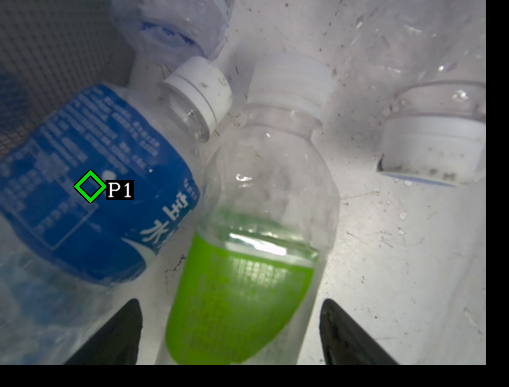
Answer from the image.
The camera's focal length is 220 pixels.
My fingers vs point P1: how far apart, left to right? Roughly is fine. 4 cm to the left
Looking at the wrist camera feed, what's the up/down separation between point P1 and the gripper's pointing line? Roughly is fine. 6 cm up
